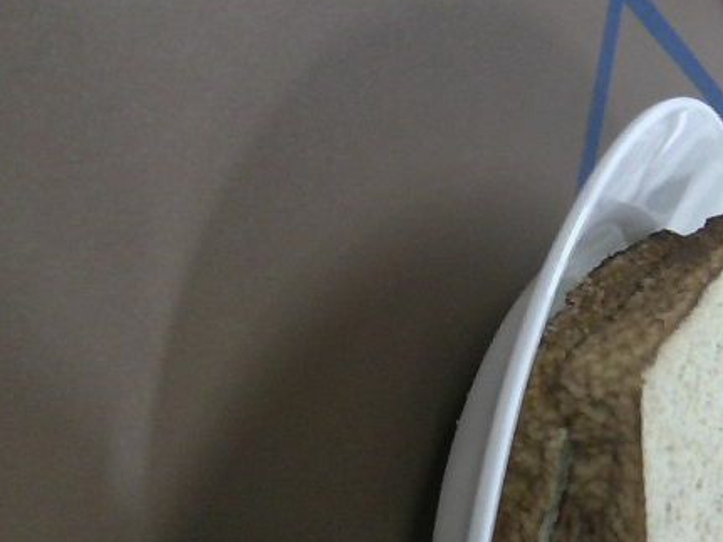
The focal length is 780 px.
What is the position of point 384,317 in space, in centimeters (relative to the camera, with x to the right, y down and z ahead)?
(0.5, 1.1, 17.8)

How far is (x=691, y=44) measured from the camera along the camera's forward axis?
304 millimetres

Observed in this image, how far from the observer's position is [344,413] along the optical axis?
17.0 centimetres

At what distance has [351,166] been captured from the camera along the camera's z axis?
166mm

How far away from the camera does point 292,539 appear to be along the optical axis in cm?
16.1

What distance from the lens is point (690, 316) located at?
0.169 metres

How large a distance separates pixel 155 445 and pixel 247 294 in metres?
0.032

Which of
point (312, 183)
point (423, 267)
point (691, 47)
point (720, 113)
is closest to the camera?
point (312, 183)

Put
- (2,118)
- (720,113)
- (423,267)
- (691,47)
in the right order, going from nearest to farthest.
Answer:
(2,118) → (423,267) → (691,47) → (720,113)

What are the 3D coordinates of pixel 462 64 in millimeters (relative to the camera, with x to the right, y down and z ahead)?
(25, -50, 192)

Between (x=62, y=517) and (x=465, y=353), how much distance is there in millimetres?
111

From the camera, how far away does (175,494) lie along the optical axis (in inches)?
5.46

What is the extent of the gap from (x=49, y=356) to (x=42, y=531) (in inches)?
1.08

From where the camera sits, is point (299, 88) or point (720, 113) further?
point (720, 113)

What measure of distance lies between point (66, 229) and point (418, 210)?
0.086 m

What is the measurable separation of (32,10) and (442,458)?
0.138 metres

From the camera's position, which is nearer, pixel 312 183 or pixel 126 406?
pixel 126 406

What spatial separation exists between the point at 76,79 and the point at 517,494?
0.358 ft

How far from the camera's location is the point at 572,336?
16.6 cm

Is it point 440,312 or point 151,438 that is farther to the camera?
point 440,312

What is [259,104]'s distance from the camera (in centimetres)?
14.6

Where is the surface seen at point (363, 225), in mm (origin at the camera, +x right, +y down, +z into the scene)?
(0, -10, 170)

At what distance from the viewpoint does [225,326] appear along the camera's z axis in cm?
14.4
